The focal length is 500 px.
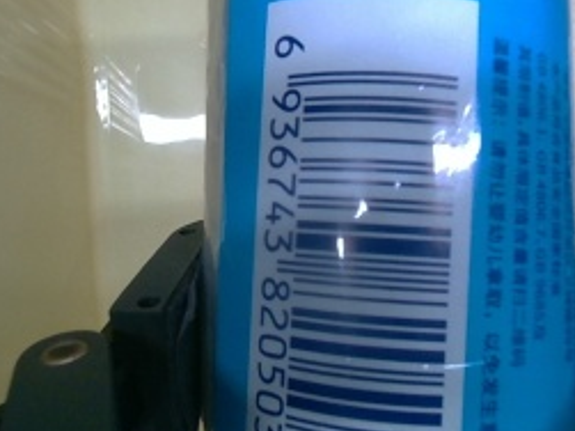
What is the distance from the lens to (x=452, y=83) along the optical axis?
5.9cm

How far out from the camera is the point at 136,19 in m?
0.290

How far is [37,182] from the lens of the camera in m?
0.237

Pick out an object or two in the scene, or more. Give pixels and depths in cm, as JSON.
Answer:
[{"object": "white barcode label", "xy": [372, 230], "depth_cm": 5.9}]

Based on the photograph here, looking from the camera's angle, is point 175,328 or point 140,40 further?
point 140,40

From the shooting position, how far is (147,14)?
11.43 inches

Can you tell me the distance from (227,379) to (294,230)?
2.3cm

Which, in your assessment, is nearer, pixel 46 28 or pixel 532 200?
pixel 532 200

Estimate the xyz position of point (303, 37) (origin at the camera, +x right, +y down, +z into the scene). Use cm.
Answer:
(0.2, -2.2, 6.2)

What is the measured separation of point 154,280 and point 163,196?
226mm

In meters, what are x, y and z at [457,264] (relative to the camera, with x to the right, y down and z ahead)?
(0.021, 0.006, 0.059)

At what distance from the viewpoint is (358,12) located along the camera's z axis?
6.0 cm

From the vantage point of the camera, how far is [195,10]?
11.54 inches

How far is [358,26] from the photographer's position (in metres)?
0.060

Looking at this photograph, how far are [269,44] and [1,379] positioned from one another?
193 mm

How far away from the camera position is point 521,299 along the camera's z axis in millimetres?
60
